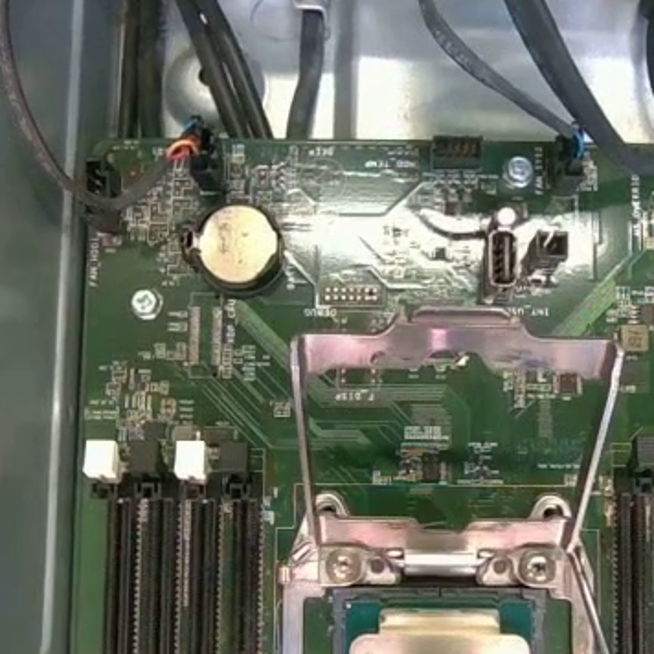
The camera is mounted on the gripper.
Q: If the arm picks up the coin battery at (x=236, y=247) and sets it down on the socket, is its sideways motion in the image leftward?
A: no
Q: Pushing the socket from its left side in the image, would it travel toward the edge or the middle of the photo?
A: the edge
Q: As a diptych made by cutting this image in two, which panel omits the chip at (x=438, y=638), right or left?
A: left
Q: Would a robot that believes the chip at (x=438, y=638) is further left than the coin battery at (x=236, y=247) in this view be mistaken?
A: yes
